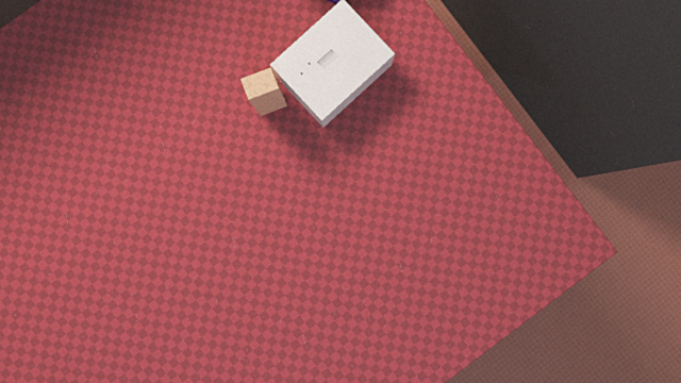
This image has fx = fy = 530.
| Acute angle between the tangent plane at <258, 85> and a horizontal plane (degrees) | 0 deg |
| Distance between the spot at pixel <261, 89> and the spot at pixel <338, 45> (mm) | 152 millimetres |
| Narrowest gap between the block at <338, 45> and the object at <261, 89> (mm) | 7 millimetres |
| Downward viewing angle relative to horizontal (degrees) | 87 deg |
